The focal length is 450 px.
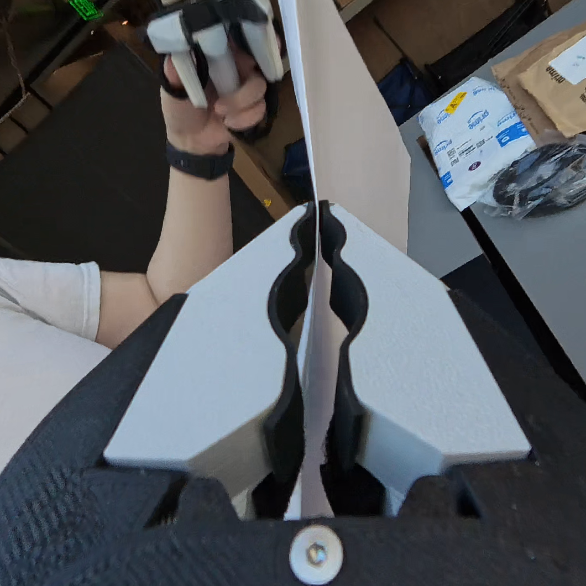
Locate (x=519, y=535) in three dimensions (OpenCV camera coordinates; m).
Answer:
(0.028, 0.029, 0.056)

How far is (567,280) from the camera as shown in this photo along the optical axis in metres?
0.535

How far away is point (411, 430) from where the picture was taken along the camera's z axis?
0.069m

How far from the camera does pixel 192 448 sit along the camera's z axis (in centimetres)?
6.9

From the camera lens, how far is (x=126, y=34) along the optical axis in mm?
4662

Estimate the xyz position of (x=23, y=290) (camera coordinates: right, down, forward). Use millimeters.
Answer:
(-270, -8, 474)

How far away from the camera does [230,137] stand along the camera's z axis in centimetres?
40.3

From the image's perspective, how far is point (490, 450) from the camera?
66 mm

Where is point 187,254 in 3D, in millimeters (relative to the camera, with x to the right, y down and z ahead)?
(-112, -46, 488)

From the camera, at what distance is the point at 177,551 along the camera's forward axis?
5.5 cm

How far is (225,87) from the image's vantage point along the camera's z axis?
0.345 m

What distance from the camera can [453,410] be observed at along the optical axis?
71 mm
